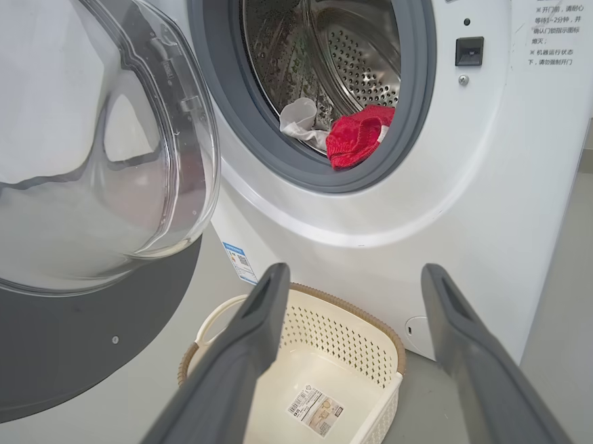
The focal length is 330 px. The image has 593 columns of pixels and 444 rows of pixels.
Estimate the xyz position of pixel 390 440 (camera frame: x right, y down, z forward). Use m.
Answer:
(0.132, 0.313, 0.436)

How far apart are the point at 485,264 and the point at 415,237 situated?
82 millimetres

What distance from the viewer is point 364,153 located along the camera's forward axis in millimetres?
428

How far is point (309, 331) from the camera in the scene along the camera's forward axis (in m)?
0.585

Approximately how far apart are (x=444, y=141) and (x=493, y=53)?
8.5 centimetres

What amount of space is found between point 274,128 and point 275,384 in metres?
0.429

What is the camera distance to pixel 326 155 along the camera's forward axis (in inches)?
20.64

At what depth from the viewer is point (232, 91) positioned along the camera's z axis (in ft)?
1.661

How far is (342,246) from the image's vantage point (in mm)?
474

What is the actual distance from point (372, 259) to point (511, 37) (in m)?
0.294

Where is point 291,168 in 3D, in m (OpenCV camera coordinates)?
(-0.007, -0.077, 0.492)

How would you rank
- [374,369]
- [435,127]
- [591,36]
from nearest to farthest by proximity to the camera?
[591,36] < [435,127] < [374,369]

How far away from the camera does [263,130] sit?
52.8 centimetres

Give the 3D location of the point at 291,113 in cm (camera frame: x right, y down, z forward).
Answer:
(-0.7, -17.1, 54.8)

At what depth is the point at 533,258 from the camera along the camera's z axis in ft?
0.963

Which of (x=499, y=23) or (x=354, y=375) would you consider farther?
(x=354, y=375)

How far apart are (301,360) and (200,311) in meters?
0.301

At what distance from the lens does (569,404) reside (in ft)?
1.319

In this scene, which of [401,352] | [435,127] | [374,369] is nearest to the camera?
[435,127]

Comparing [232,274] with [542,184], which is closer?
[542,184]

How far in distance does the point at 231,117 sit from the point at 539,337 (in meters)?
0.614

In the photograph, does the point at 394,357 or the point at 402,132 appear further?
the point at 394,357

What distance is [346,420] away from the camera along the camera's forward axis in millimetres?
476
